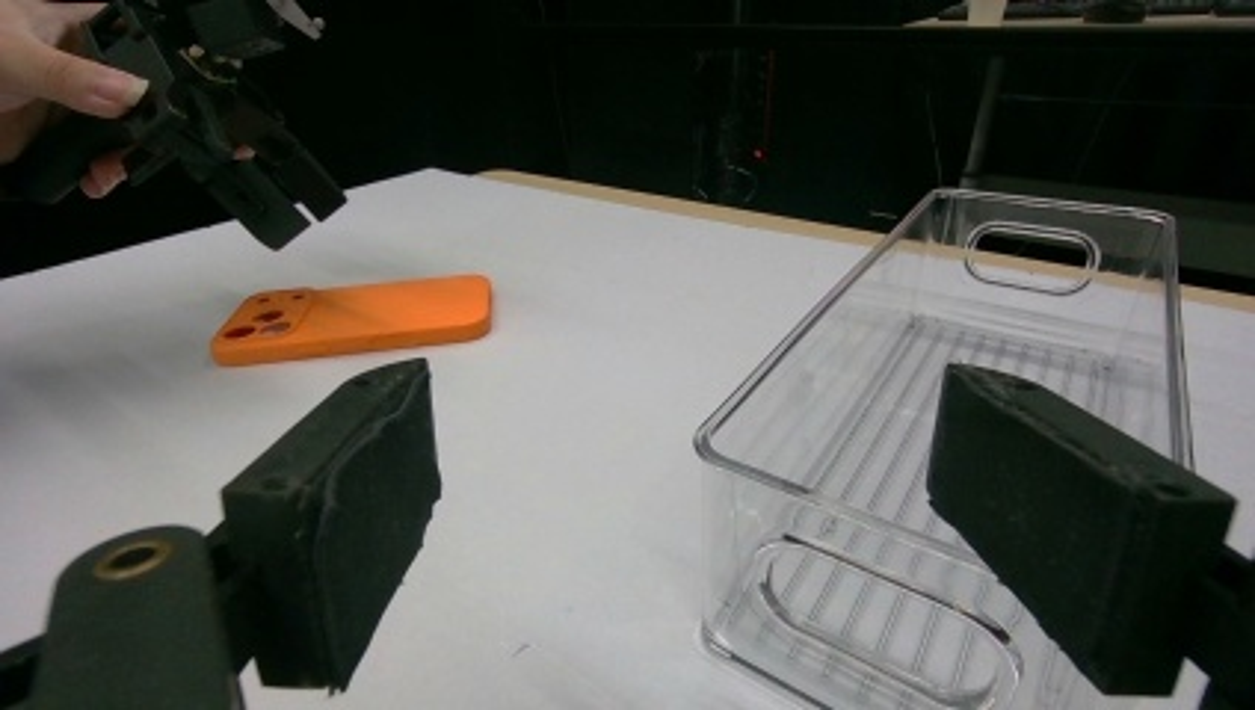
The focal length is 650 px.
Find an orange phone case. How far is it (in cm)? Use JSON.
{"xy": [294, 323], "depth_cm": 36.4}
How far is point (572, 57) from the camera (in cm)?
165.9
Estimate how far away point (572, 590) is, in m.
0.210
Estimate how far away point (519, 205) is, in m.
0.588
